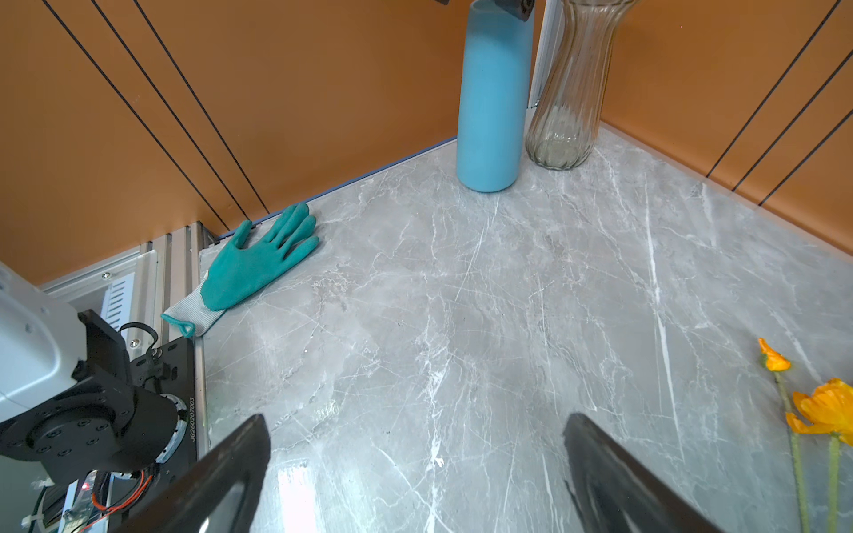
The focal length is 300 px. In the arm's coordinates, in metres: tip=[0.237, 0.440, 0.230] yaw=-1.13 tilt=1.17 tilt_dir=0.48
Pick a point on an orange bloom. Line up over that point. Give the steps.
Orange bloom: pixel (771, 361)
Going straight down, the gripper lands at: (440, 489)
Offset right in the image: about 0.305 m
Offset up in the image: about 0.080 m
Image right, in the arm's axes = (cos(yaw), sin(yaw)) = (cos(-1.13), sin(-1.13)) = (0.427, -0.904)
Image up, in the arm's axes = (-sin(yaw), cos(yaw)) = (0.904, 0.427)
Move = offset right * image right + offset up * image up = 0.305 * (0.427, -0.904) + 0.080 * (0.904, 0.427) = (0.203, -0.242) m
Target = tip + move = (0.237, 0.440) + (0.203, -0.242) = (0.440, 0.198) m
Length of the move = sqrt(0.203^2 + (-0.242)^2) = 0.316 m
Lined up already (within 0.02 m)? 0.316 >= 0.02, so no
